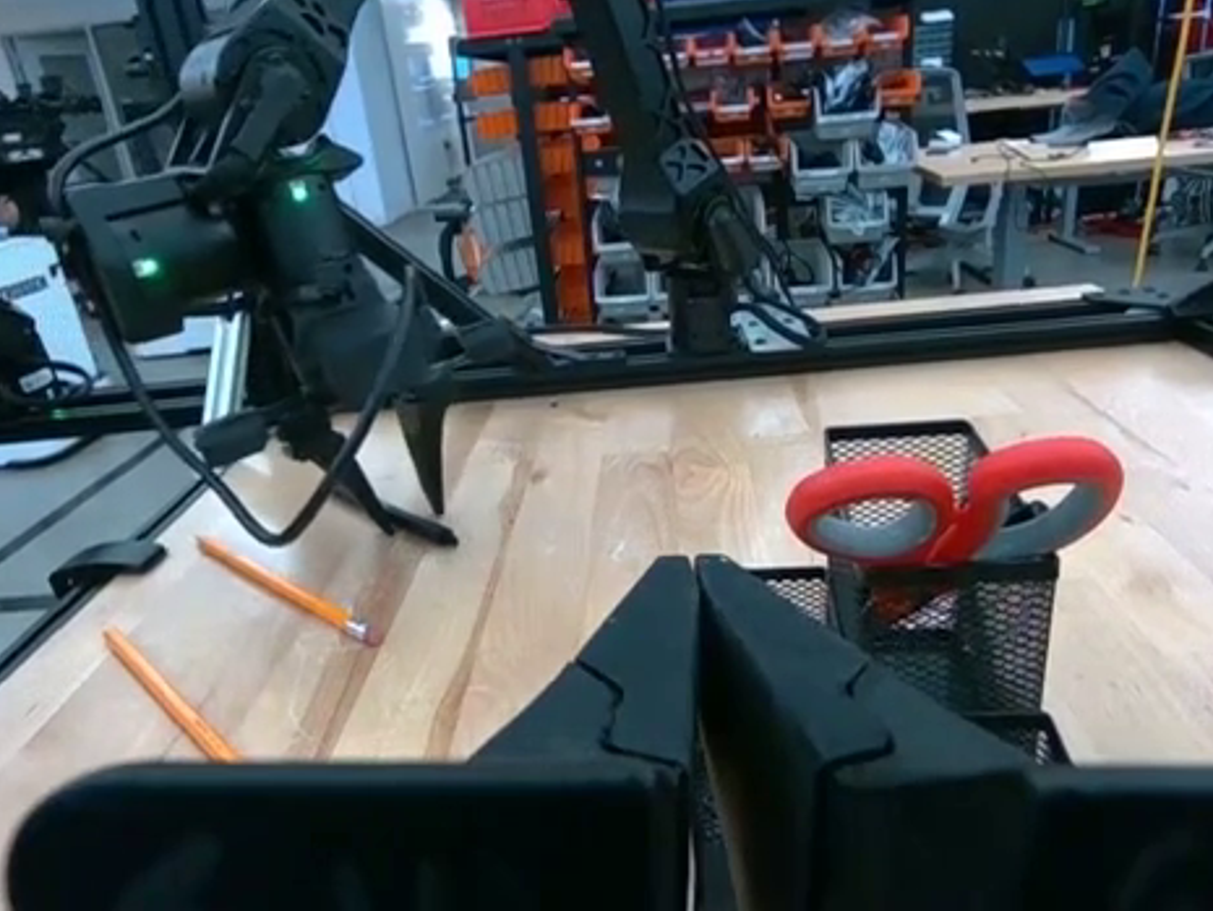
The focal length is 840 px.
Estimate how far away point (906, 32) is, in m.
2.034
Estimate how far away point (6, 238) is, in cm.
304.5
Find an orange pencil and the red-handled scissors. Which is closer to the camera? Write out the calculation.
Orange pencil: pixel (246, 570), depth: about 47.1 cm
Red-handled scissors: pixel (948, 531), depth: about 21.0 cm
Compare the depths: 21.0 < 47.1
Answer: red-handled scissors
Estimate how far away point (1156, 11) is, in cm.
365.9
